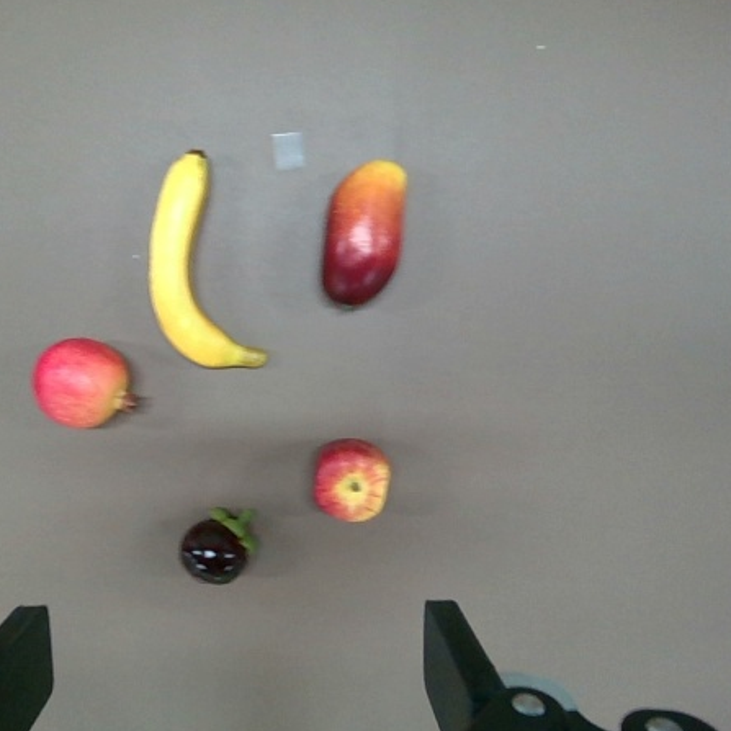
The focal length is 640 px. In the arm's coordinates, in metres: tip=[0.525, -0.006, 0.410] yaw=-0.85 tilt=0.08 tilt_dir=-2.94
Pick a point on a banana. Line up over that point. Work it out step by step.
Banana: at (190, 331)
Going straight down, the gripper lands at: (288, 375)
Offset right in the image ≈ -0.082 m
Offset up in the image ≈ 0.044 m
Image right, in the arm's axes = (cos(yaw), sin(yaw)) = (cos(-0.85), sin(-0.85)) = (0.660, -0.751)
Image up, in the arm's axes = (-sin(yaw), cos(yaw)) = (0.751, 0.660)
Move = offset right · image right + offset up · image up = -0.082 · (0.660, -0.751) + 0.044 · (0.751, 0.660) = (-0.021, 0.091) m
New position = tip + move = (0.525, -0.006) + (-0.021, 0.091) = (0.504, 0.085) m
Distance to move = √((-0.021)² + 0.091²) = 0.093 m
Lined up before moving (within 0.02 m)? 0.093 ≥ 0.02, so no
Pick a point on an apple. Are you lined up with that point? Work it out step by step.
Apple: at (350, 486)
Going straight down, the gripper lands at: (288, 375)
Offset right in the image ≈ 0.051 m
Offset up in the image ≈ -0.084 m
Image right, in the arm's axes = (cos(yaw), sin(yaw)) = (cos(-0.85), sin(-0.85)) = (0.660, -0.751)
Image up, in the arm's axes = (-sin(yaw), cos(yaw)) = (0.751, 0.660)
Move = offset right · image right + offset up · image up = 0.051 · (0.660, -0.751) + (-0.084) · (0.751, 0.660) = (-0.029, -0.094) m
New position = tip + move = (0.525, -0.006) + (-0.029, -0.094) = (0.496, -0.100) m
Distance to move = √((-0.029)² + (-0.094)²) = 0.098 m
Lined up (within 0.02 m)? 0.098 ≥ 0.02, so no
